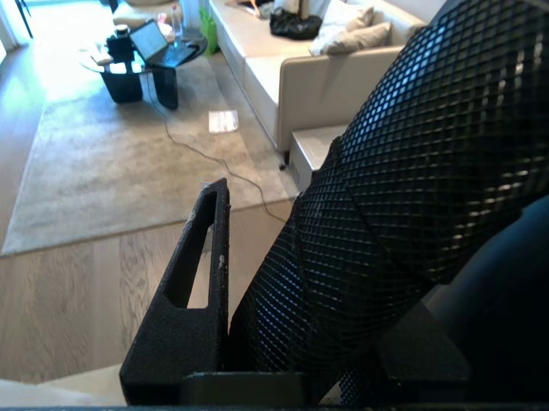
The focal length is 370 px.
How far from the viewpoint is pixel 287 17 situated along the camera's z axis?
9.408 feet

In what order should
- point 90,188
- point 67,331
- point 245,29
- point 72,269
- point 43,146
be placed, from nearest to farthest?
point 67,331 → point 72,269 → point 90,188 → point 43,146 → point 245,29

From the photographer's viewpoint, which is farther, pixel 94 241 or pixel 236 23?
pixel 236 23

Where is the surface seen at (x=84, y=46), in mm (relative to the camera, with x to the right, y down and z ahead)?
(-2069, -1734, 3794)

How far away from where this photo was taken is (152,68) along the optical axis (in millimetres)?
2505

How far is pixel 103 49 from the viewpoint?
8.382ft

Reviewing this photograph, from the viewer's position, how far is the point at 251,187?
2200 mm

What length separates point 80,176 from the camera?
7.491 feet

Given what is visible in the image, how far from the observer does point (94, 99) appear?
9.905 feet

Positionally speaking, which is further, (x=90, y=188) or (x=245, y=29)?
(x=245, y=29)

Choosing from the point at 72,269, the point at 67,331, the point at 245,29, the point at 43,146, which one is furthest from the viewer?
the point at 245,29

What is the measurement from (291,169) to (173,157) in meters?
0.820

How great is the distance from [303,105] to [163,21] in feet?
5.125

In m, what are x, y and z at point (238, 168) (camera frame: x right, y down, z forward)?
(-0.240, -0.240, 2.340)

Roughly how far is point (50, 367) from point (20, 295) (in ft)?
1.463

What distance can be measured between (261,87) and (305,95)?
0.397 m

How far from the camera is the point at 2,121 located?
9.013 feet

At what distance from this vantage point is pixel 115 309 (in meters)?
1.604

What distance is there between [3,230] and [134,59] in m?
1.450

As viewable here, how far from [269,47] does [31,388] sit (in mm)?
2534

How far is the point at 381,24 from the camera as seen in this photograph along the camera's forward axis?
2.119 meters

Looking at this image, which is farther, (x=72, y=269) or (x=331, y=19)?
(x=331, y=19)

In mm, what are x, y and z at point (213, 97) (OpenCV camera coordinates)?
(-520, -898, 3026)
